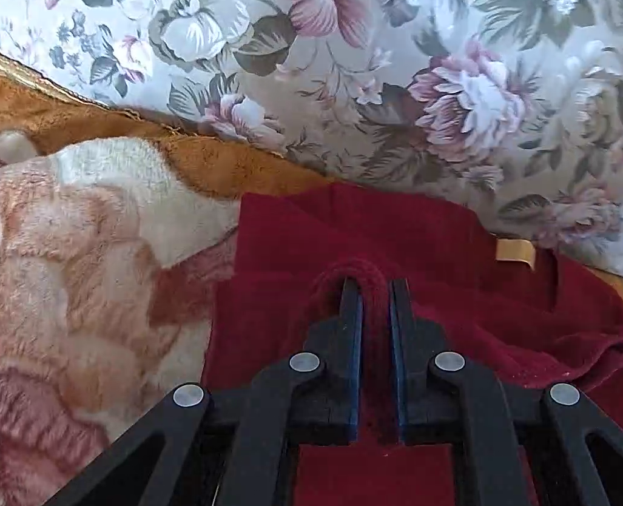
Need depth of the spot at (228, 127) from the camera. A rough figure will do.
~25 cm
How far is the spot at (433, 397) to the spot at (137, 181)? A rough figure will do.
~21 cm
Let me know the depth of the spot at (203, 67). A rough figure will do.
~21 cm
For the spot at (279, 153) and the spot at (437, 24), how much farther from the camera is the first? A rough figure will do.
~9 cm
